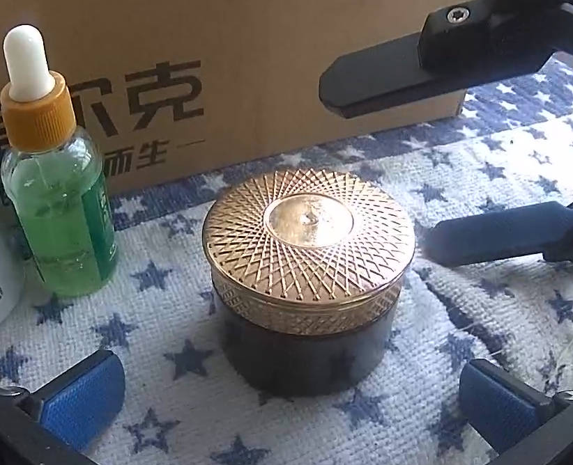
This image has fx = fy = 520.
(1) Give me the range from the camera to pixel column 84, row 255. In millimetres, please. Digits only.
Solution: 136
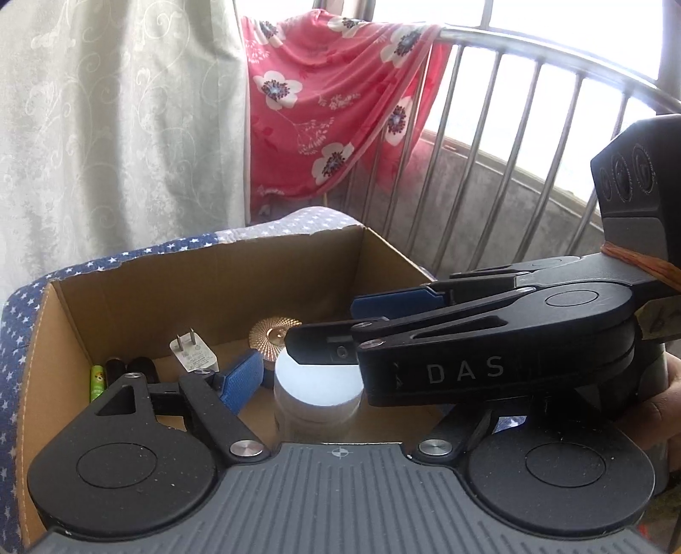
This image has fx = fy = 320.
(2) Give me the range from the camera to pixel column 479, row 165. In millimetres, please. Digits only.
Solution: 941
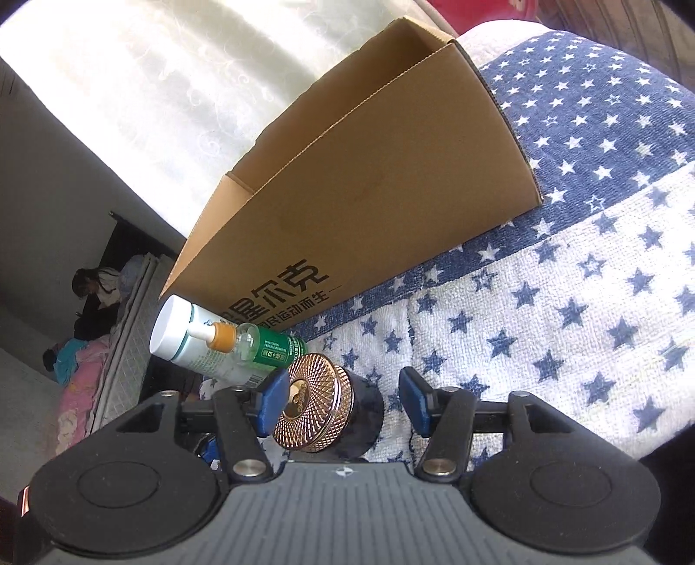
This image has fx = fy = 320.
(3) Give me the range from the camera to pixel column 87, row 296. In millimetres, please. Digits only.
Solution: 2201
